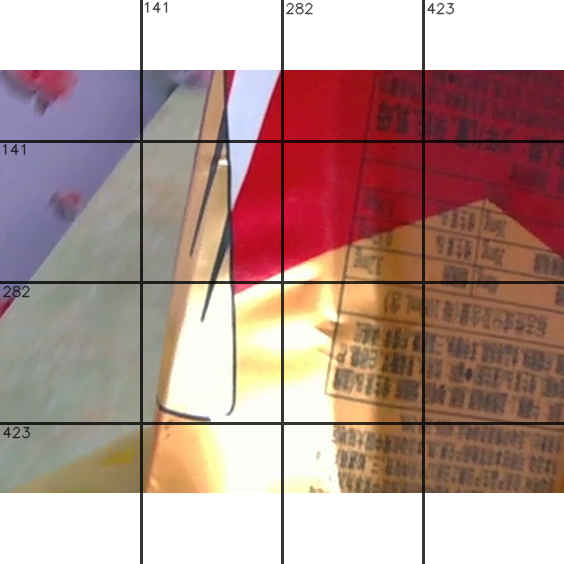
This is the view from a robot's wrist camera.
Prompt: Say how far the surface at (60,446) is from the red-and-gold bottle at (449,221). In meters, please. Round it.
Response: 0.56 meters

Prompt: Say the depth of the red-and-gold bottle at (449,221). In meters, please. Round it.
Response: Depth: 0.05 meters.

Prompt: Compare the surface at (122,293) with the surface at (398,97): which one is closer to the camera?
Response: The nearer one is the surface at (398,97).

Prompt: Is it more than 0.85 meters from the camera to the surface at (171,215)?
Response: no

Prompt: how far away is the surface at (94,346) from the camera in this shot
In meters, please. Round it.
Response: It's roughly 0.60 meters from the lens.

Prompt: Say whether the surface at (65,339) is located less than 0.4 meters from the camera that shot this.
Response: no

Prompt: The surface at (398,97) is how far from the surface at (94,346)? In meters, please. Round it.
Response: About 0.59 meters apart.

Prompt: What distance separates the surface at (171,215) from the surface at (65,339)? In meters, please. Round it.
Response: I'd say 0.17 meters.

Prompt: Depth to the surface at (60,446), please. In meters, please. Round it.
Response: The camera is 0.55 meters from the surface at (60,446).

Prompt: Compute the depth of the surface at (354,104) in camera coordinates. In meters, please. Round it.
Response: Depth: 0.05 meters.

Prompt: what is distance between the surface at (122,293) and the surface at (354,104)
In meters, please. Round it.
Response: My estimate is 0.60 meters.

